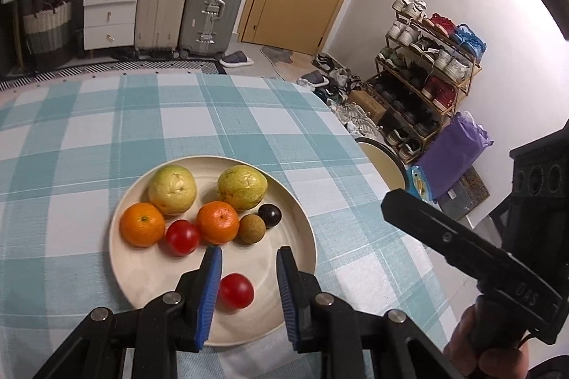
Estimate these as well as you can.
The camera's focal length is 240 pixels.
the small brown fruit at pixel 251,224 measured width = 26 mm
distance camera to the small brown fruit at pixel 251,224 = 229 mm
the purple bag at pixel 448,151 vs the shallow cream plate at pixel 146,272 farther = the purple bag
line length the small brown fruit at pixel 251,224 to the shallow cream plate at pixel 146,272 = 109 mm
